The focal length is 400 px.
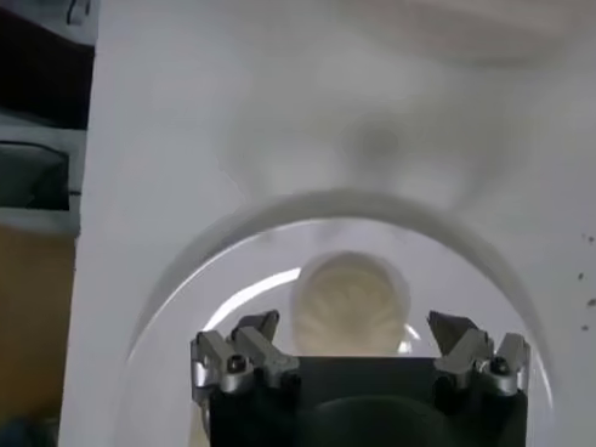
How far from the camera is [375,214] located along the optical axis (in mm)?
307

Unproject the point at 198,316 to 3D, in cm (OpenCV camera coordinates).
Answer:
(-7.1, 6.7, 29.6)

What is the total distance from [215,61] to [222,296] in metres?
0.184

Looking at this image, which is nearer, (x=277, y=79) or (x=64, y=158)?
(x=277, y=79)

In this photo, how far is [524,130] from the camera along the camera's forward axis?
0.301 meters

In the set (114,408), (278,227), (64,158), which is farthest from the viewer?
(64,158)

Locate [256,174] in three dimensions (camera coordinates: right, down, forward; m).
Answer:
(-0.031, -0.038, 0.315)

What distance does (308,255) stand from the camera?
292mm

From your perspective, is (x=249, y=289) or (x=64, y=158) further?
(x=64, y=158)

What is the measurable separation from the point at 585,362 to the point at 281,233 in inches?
10.18

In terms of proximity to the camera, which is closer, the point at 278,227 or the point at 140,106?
the point at 278,227

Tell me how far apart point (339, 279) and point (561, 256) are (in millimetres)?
178

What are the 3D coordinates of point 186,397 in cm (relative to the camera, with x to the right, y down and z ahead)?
(-8.1, 12.8, 29.9)

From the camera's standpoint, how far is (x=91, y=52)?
827 millimetres

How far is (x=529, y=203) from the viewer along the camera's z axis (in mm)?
298

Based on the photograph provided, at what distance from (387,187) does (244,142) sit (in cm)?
11.8

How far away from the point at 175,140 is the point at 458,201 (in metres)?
0.227

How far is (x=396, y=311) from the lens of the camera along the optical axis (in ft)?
0.964

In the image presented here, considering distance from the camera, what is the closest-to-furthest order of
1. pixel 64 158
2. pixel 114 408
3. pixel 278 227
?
pixel 278 227 → pixel 114 408 → pixel 64 158

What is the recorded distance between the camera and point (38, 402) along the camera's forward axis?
3.460ft

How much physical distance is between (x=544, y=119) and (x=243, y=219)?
252 millimetres

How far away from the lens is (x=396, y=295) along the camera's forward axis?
29.2 centimetres

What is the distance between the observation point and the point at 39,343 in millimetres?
1060
